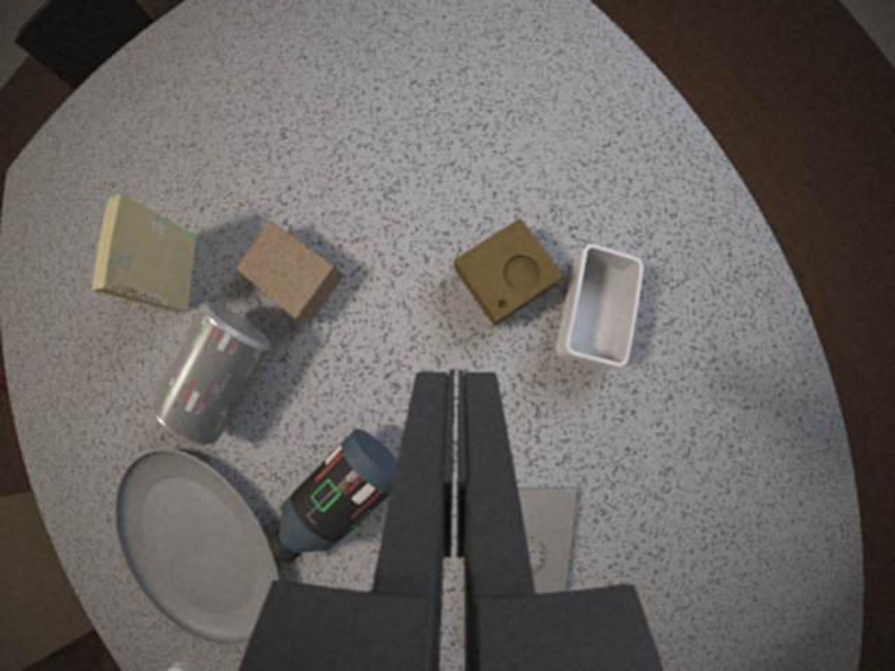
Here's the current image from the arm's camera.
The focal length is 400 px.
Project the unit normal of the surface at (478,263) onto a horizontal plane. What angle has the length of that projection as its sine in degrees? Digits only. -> 0
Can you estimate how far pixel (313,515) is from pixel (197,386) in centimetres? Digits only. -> 14
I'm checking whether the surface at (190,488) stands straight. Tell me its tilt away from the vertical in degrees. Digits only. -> 89
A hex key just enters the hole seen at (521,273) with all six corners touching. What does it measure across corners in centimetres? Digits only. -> 3
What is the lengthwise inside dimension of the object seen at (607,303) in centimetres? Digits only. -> 9
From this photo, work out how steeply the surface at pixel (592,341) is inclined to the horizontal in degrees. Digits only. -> 0
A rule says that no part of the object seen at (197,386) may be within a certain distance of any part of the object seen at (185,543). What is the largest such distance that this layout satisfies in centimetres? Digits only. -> 3
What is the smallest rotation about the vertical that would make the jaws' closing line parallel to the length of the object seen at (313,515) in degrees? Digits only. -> 46
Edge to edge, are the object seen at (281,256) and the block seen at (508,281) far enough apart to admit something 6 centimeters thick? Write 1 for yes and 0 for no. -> 1
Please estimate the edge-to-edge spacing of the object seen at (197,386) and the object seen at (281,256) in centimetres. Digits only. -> 3
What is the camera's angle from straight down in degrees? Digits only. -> 7
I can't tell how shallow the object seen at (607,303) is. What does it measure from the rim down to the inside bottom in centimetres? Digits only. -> 3
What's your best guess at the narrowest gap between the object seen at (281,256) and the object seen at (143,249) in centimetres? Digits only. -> 8
